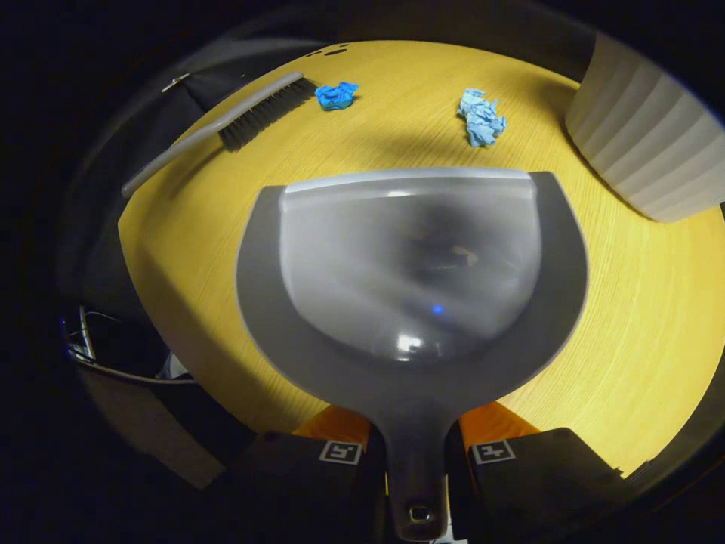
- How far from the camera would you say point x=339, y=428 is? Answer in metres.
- It's roughly 0.085 metres from the lens.
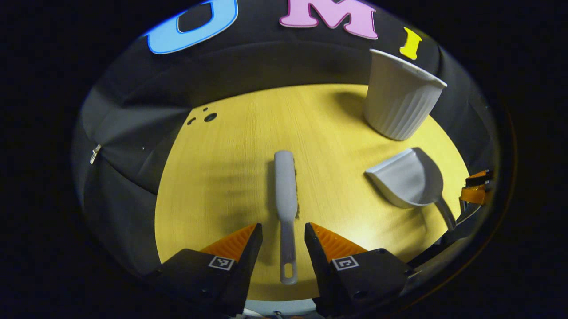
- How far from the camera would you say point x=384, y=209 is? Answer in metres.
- It's roughly 0.246 metres from the lens.
